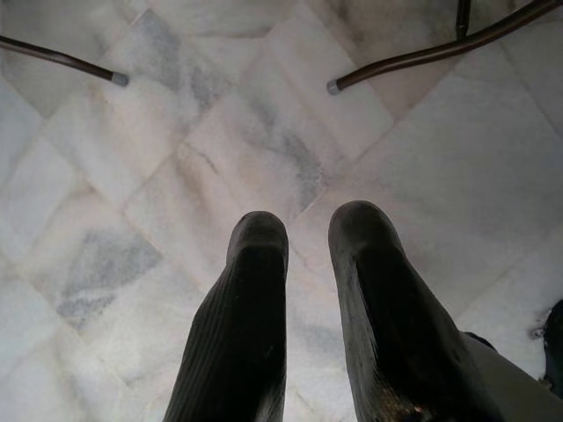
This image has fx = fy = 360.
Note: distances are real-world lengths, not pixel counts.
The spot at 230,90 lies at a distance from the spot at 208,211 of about 251 millimetres.
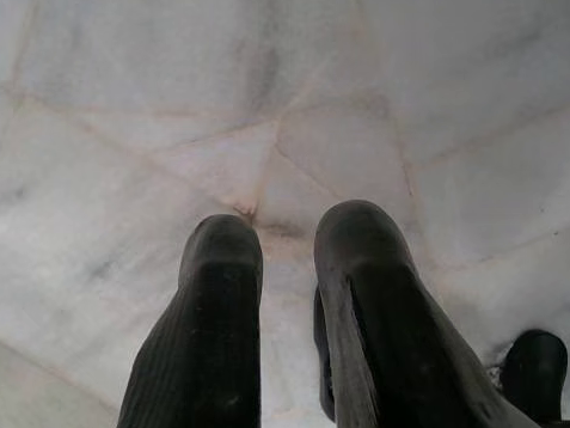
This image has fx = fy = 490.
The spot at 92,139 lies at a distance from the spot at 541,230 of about 621 millimetres.
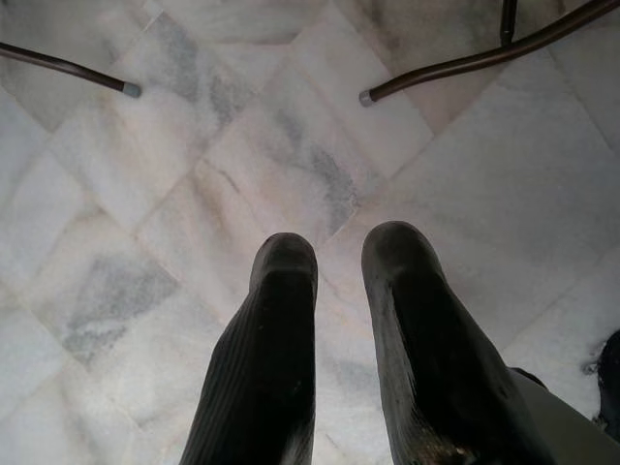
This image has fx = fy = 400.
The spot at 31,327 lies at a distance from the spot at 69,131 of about 407 millimetres.
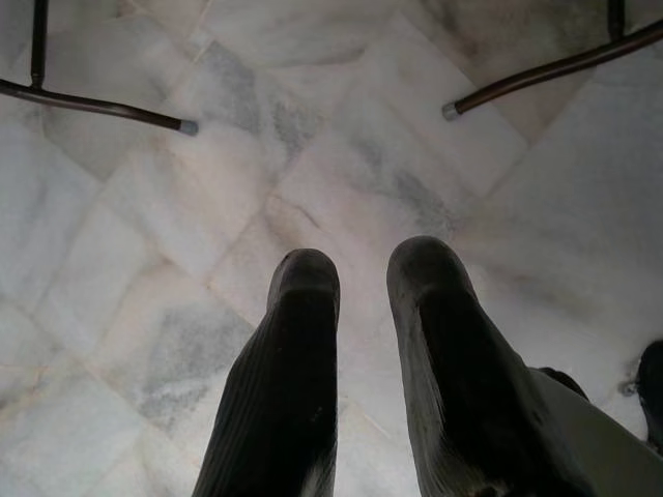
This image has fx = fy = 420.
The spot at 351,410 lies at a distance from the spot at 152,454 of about 371 millimetres.
